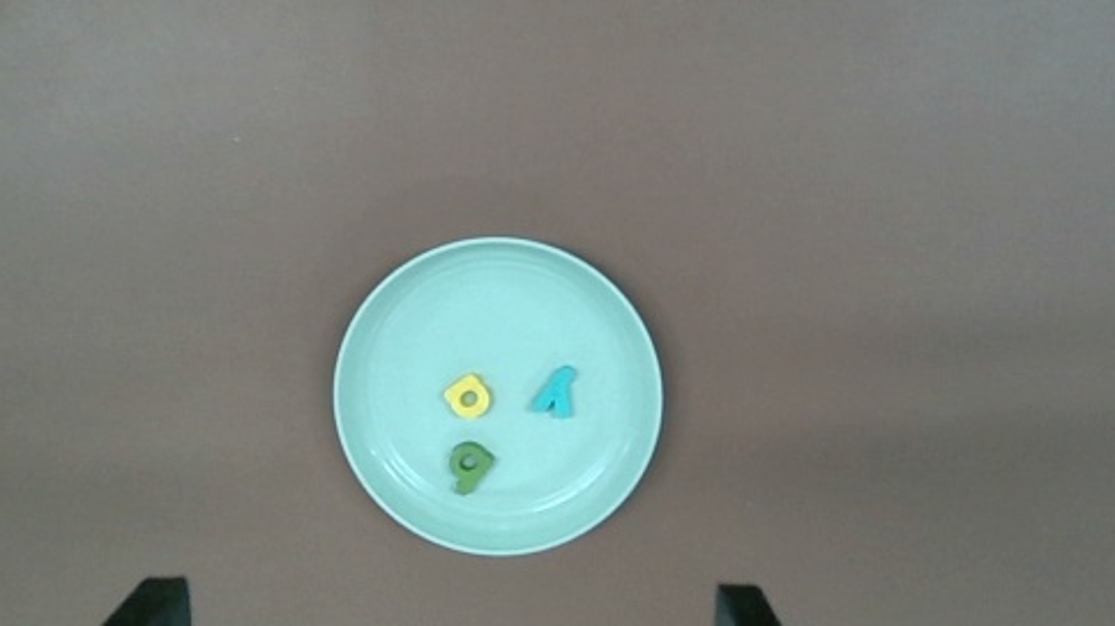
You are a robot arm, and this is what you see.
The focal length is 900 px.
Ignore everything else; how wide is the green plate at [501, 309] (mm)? 199
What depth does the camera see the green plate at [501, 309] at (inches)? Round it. 22
